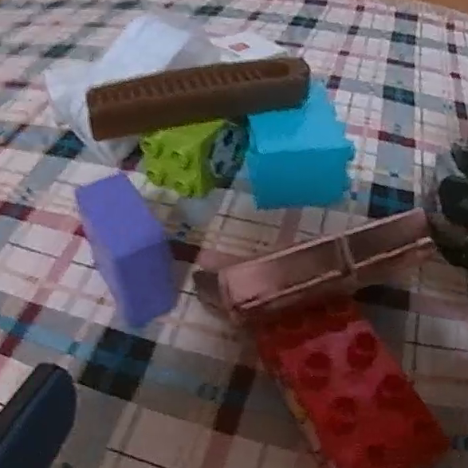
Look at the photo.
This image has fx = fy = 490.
**Split the photo with one vertical cut so the green brick at pixel (182, 159) and the red studded brick at pixel (354, 402) land in different parts: is the red studded brick at pixel (354, 402) in the left or right part?**
Right.

**Which of the brown ribbed bar or the red studded brick at pixel (354, 402) would a ball rolled straight from the camera at constant speed hit first, if aimed at each in turn?**
The red studded brick.

**To tow the blue studded brick at pixel (298, 155) farther from the purple block at pixel (131, 250), which way should the robot drag it, left or right?**
Right.

**Suppose you list the objects from nearest to farthest relative to the camera. Is the brown ribbed bar listed later than the red studded brick at pixel (354, 402)?**
Yes.

**Between the brown ribbed bar and the blue studded brick at pixel (298, 155), which would min() with key set to pixel x return, the brown ribbed bar or the blue studded brick at pixel (298, 155)?**
The brown ribbed bar.

**After trading the spots of the purple block at pixel (131, 250) and the red studded brick at pixel (354, 402), which way would the red studded brick at pixel (354, 402) have moved in the picture, right or left?**
Left.

